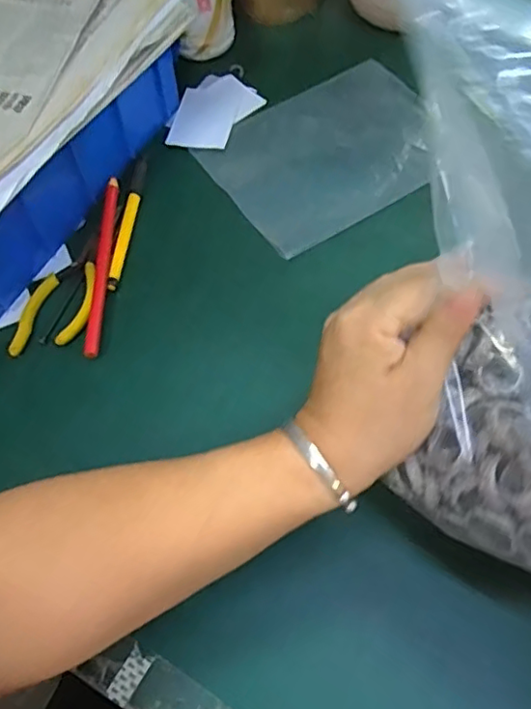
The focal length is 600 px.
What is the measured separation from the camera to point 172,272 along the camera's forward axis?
0.453m

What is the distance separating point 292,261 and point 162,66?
0.194m

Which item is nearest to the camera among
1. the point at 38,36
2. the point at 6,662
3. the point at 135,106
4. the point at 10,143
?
the point at 6,662

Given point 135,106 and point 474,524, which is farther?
point 135,106

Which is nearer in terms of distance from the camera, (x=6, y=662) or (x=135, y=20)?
(x=6, y=662)

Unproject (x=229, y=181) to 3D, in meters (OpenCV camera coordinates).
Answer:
(-0.030, -0.142, 0.494)

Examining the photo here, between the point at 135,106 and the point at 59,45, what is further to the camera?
the point at 135,106

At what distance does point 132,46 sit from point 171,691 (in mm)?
411

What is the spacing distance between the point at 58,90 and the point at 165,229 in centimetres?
12.1

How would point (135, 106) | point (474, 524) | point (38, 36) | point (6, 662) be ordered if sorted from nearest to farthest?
point (6, 662), point (474, 524), point (38, 36), point (135, 106)

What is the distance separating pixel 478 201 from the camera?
0.796ft

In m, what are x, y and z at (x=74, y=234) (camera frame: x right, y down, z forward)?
(-0.149, -0.094, 0.473)

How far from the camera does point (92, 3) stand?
44.5 cm

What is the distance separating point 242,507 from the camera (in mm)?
268

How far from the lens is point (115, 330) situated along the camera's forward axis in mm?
426

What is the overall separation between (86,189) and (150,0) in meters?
0.146

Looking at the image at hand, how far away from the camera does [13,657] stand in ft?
0.819

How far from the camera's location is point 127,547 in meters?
0.258

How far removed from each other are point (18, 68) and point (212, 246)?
0.578 ft

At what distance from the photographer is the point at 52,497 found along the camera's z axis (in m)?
0.270

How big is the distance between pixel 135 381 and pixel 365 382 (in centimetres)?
19.5

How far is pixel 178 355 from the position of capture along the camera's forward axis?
41.9 centimetres

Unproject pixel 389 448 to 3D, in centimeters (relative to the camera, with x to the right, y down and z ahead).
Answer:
(5.6, 4.2, 26.8)
